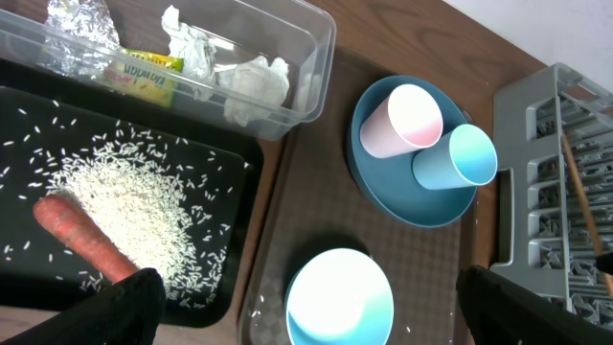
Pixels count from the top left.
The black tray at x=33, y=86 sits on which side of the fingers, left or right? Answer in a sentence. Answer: In this image, the black tray at x=33, y=86 sits on the gripper's left.
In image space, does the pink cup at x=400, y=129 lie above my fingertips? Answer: Yes.
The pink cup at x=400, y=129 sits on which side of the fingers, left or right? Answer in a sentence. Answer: In this image, the pink cup at x=400, y=129 sits on the gripper's right.
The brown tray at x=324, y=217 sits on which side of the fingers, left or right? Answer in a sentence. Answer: In this image, the brown tray at x=324, y=217 sits on the gripper's right.
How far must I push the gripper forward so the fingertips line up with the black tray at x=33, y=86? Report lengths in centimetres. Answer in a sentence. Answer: In the pointing direction, the distance still to close between the jaws and the black tray at x=33, y=86 is 22.8 centimetres.
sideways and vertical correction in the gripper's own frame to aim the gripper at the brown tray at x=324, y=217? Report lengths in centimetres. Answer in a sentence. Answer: In gripper coordinates, pointing the fingers straight at the brown tray at x=324, y=217 calls for a shift of 1.9 centimetres right and 14.2 centimetres down.
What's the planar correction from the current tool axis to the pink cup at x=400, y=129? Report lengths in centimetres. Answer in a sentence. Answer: In the gripper frame, pointing the fingers straight at the pink cup at x=400, y=129 calls for a shift of 10.6 centimetres right and 4.1 centimetres down.
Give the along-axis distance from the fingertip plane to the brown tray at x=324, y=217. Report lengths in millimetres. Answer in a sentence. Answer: The forward distance from the fingertips along the approach axis to the brown tray at x=324, y=217 is 245 millimetres.
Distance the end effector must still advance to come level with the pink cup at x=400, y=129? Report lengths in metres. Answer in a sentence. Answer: In the pointing direction, the distance still to close between the jaws and the pink cup at x=400, y=129 is 0.274 metres.
